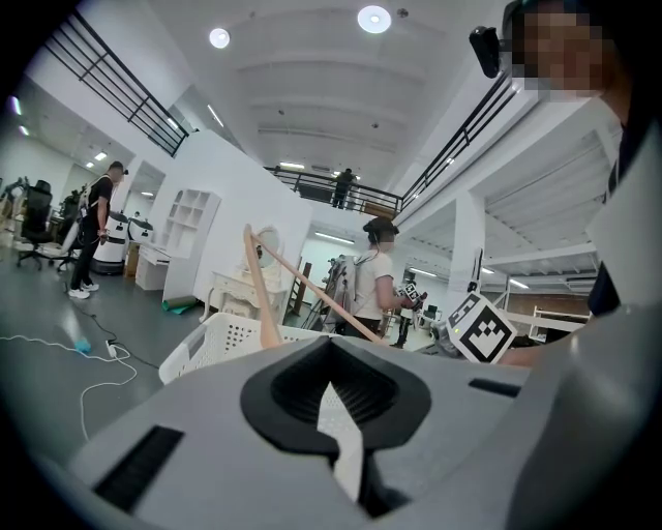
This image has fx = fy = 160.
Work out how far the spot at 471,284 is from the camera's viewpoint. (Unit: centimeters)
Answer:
115.2 cm
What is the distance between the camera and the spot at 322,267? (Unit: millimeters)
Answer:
4862 mm
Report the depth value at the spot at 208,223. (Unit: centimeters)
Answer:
222.9 cm
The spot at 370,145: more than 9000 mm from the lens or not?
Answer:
No
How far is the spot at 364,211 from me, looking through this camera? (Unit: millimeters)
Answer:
4153 mm
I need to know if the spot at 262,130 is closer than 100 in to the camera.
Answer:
No
